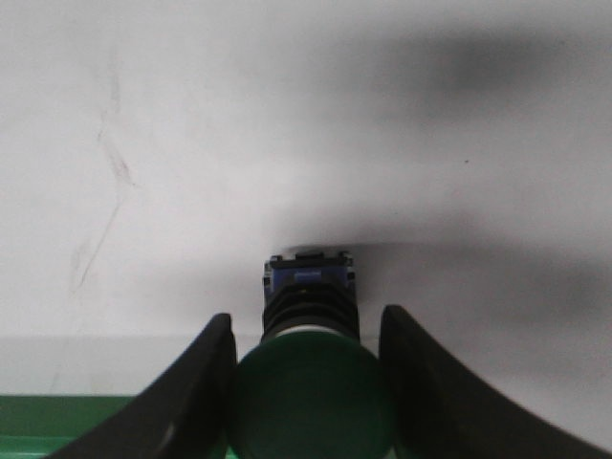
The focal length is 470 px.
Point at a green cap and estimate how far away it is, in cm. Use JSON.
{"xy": [311, 396], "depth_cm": 9.7}
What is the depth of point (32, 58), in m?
0.165
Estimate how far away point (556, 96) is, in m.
0.162
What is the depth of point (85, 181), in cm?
17.2
